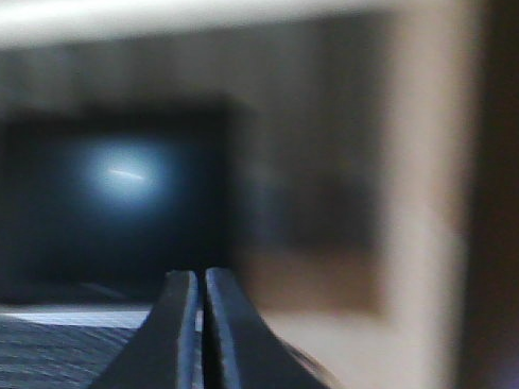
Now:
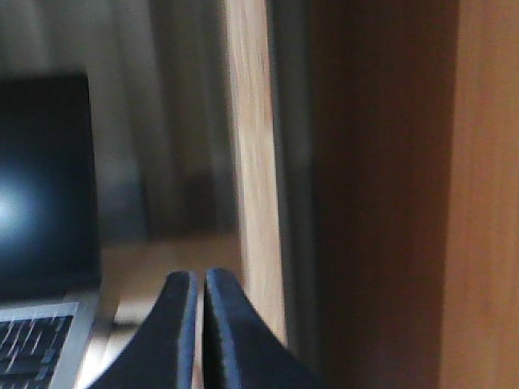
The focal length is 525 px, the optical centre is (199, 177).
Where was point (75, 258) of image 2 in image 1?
[209, 264]
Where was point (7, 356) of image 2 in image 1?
hidden
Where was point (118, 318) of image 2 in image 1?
hidden
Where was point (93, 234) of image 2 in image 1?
[226, 241]
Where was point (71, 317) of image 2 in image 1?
hidden
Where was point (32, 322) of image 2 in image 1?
hidden
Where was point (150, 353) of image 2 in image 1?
on the gripper
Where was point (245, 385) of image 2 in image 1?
on the gripper
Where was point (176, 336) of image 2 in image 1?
on the gripper
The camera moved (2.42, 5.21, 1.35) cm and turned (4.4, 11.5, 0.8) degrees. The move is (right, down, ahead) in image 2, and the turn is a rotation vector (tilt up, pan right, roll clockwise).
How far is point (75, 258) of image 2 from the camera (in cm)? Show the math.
Same point in image 1: (209, 264)
Lens distortion: small
Corrected for the turn = (209, 264) rotated by (-4.4, -11.5, -0.8) degrees = (103, 309)
Parallax in y = 309 - 258 = 51 px
Pixels from centre = 309 - 177 = 132 px
Depth = (focal length * move down - pixels from centre * move ahead) / parallax = (525 * 5.21 - 132 * 1.35) / 51 = (2735.25 - 178.2) / 51 = 2557.05 / 51 = 50.1 cm
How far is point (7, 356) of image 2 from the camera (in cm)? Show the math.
Same point in image 1: hidden, so can't triangulate
Depth: about 42.9 cm
